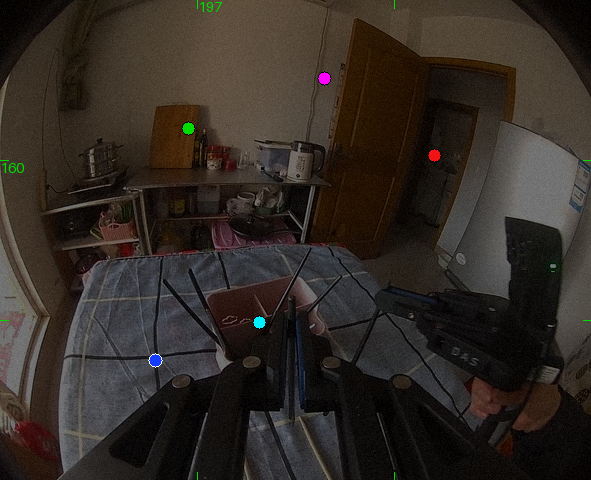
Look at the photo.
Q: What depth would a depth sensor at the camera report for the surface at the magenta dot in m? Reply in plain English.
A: Along the camera's viewing axis, the surface at the magenta dot is 1.313 m out.
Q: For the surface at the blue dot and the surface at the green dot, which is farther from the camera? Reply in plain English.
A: Of the pair the surface at the blue dot and the surface at the green dot, the one farther out is the surface at the green dot.
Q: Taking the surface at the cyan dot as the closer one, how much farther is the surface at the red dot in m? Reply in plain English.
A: Behind the surface at the cyan dot, at a greater camera distance, sits the surface at the red dot, by 2.500 m.
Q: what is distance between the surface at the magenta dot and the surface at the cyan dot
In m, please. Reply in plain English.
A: The real-world distance between the surface at the magenta dot and the surface at the cyan dot is approximately 1.801 m.
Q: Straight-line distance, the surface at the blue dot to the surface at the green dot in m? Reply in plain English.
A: The surface at the blue dot and the surface at the green dot are 1.402 m apart.
